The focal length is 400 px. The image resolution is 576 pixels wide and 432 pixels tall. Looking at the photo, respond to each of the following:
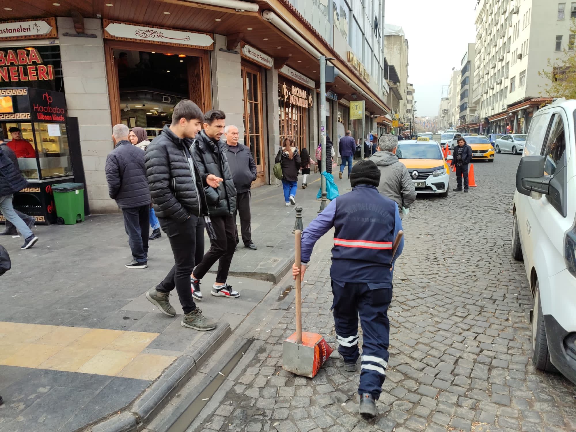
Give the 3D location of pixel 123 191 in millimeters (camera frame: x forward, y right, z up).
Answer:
(5602, -2310, 346)

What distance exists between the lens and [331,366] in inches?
133

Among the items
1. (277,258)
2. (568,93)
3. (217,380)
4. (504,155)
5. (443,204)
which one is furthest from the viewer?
(504,155)

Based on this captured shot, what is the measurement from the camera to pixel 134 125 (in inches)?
598

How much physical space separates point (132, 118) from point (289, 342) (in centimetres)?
1390

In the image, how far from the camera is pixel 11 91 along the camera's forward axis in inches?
309

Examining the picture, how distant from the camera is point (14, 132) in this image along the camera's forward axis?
8016 mm

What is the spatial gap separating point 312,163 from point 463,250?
21.6 feet

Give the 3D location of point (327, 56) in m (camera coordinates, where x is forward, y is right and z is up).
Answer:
(14.45, 1.41, 5.79)

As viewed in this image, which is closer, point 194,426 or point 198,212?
point 194,426

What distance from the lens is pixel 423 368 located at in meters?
3.33

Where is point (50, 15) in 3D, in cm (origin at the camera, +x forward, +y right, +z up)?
(839, -499, 422)

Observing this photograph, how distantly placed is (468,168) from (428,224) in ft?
18.2

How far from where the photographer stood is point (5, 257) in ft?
8.95

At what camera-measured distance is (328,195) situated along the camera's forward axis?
34.0 feet

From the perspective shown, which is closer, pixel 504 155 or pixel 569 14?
pixel 504 155

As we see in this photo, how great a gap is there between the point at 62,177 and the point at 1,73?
3.08 meters

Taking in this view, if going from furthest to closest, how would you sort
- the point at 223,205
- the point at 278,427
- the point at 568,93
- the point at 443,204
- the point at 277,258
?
the point at 568,93 > the point at 443,204 > the point at 277,258 > the point at 223,205 > the point at 278,427

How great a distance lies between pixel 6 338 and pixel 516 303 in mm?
5268

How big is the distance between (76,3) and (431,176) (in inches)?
381

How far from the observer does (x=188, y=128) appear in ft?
11.7

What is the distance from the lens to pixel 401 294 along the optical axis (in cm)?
490

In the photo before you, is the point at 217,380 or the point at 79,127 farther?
the point at 79,127
